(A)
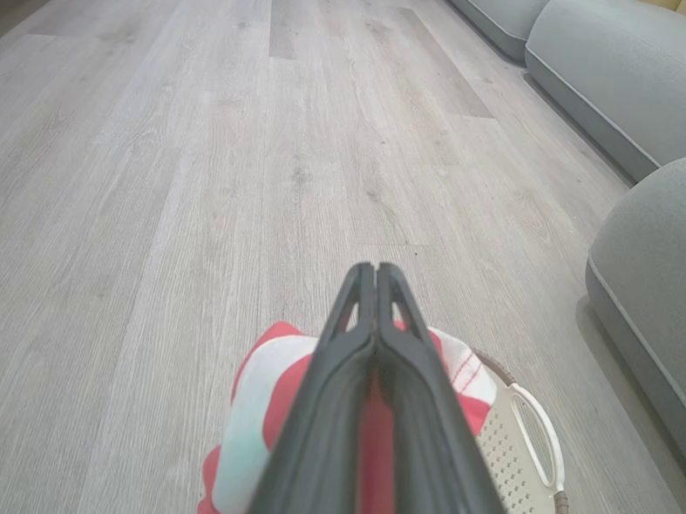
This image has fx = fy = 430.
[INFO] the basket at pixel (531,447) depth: 44.9 cm
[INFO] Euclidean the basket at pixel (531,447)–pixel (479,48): 191.9 cm
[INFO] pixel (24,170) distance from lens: 89.2 cm
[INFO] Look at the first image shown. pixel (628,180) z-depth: 115.6 cm
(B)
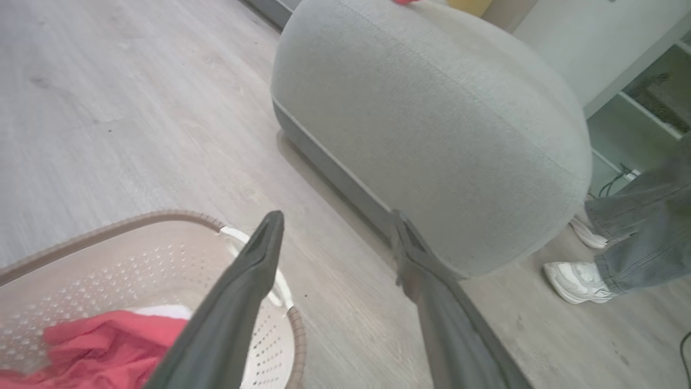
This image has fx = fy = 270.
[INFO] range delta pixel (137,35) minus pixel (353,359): 29.9 cm
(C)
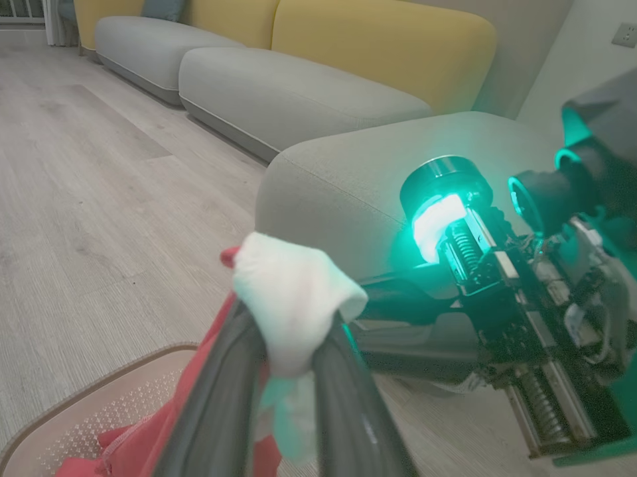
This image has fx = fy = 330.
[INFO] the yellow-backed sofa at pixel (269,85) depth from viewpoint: 122.5 cm
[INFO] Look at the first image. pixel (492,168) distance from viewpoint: 112.1 cm
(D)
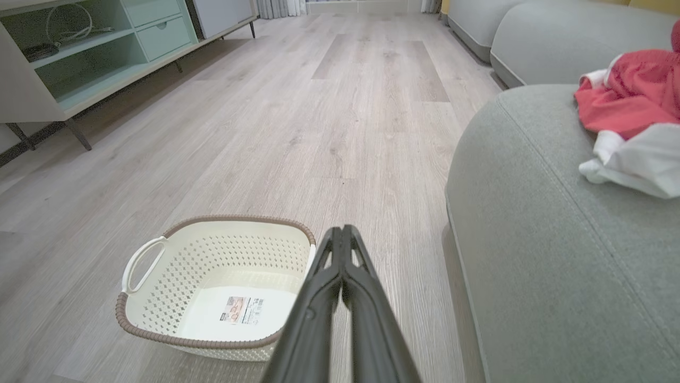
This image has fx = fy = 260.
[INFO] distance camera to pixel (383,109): 121.5 cm
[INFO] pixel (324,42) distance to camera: 228.2 cm
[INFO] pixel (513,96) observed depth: 42.1 cm
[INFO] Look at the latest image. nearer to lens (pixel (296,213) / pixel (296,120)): pixel (296,213)
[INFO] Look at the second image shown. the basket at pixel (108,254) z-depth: 25.8 cm
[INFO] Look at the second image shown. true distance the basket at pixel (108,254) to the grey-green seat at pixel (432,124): 41.6 cm
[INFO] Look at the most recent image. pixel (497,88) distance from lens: 133.6 cm
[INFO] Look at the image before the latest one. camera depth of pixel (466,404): 68.2 cm
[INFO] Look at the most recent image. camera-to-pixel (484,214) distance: 38.7 cm
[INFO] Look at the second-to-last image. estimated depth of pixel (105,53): 214.6 cm
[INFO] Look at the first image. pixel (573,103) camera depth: 133.4 cm
